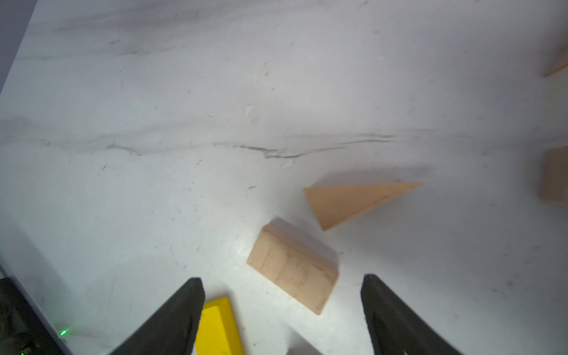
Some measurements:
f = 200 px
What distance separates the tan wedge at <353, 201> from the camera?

4.6 inches

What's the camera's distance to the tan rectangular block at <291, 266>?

5.5 inches

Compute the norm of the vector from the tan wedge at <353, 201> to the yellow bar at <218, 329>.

5.3 inches

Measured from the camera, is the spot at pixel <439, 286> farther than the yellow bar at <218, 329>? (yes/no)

no

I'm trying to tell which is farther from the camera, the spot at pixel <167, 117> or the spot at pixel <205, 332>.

the spot at pixel <167, 117>

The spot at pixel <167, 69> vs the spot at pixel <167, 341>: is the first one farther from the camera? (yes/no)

yes

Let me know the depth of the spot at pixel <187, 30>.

7.7 inches

